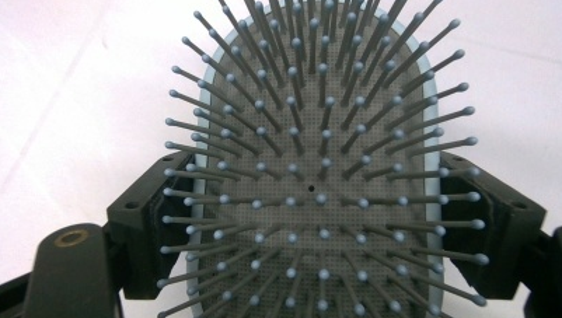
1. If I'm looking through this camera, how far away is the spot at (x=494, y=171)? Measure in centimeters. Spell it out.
fourteen centimetres
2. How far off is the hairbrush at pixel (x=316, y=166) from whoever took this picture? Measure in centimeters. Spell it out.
eight centimetres
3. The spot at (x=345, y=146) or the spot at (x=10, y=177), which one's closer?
the spot at (x=345, y=146)
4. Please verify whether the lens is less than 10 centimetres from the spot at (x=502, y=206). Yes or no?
yes
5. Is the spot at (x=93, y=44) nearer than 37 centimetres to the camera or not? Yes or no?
yes
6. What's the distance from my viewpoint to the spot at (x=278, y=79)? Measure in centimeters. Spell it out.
eight centimetres
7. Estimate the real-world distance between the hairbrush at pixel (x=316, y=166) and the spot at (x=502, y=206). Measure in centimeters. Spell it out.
four centimetres
